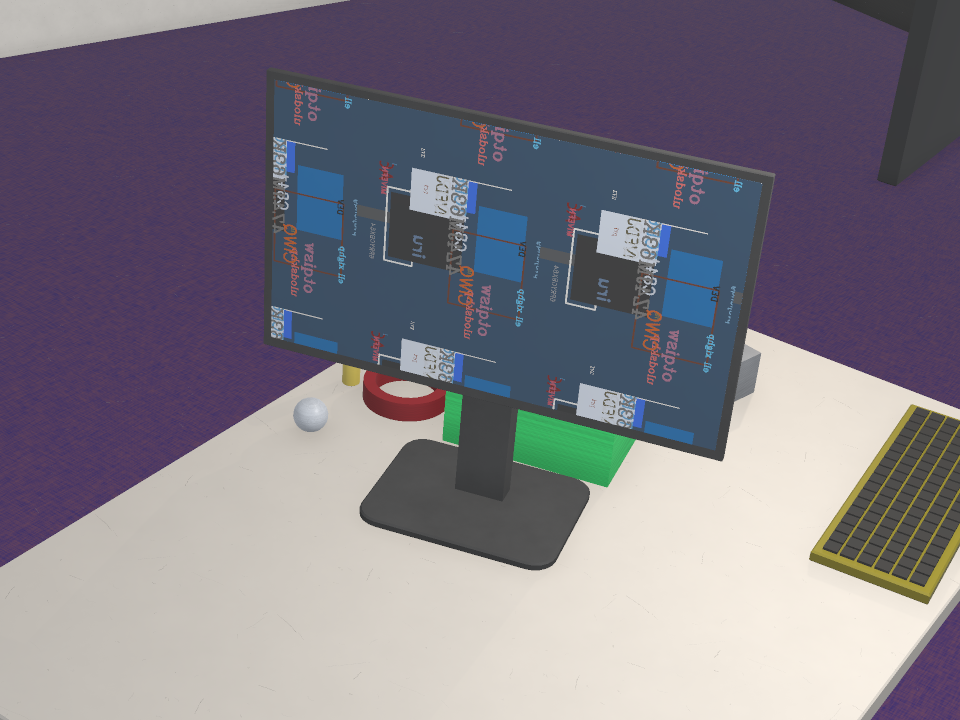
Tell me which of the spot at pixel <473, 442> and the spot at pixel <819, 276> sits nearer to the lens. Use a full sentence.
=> Depth-wise, of the spot at pixel <473, 442> and the spot at pixel <819, 276>, the nearer is the spot at pixel <473, 442>.
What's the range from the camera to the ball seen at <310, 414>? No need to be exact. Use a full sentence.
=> The camera depth at the ball seen at <310, 414> is 190 centimeters.
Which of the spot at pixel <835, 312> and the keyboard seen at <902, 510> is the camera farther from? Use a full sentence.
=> Between the spot at pixel <835, 312> and the keyboard seen at <902, 510>, the object deeper in the scene is the spot at pixel <835, 312>.
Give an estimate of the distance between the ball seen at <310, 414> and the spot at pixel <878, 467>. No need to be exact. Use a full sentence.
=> The ball seen at <310, 414> and the spot at pixel <878, 467> are 65 centimeters apart.
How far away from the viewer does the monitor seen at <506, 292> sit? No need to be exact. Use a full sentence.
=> From where the picture was taken, the monitor seen at <506, 292> is about 168 centimeters away.
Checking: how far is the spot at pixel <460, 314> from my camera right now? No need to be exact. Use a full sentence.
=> The image puts the spot at pixel <460, 314> at a depth of 171 centimeters.
